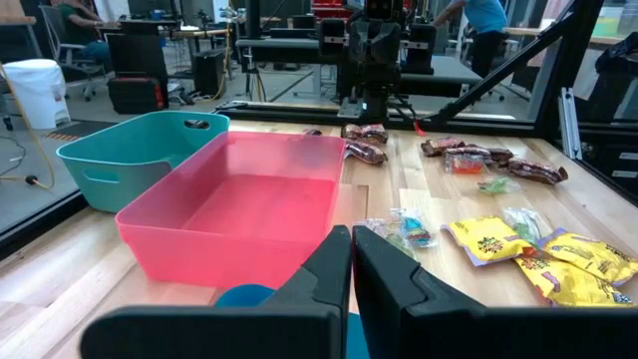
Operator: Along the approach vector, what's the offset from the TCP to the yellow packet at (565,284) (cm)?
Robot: 14.1
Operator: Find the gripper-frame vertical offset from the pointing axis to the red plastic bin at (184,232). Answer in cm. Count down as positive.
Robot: 7.1
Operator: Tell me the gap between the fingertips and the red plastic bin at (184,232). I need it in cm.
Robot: 19.3
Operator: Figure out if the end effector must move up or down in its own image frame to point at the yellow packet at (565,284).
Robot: down
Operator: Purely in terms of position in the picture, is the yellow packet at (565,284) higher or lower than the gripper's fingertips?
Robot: lower
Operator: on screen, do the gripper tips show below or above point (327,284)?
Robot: above
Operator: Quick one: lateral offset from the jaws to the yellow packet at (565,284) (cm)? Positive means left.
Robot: -20.7
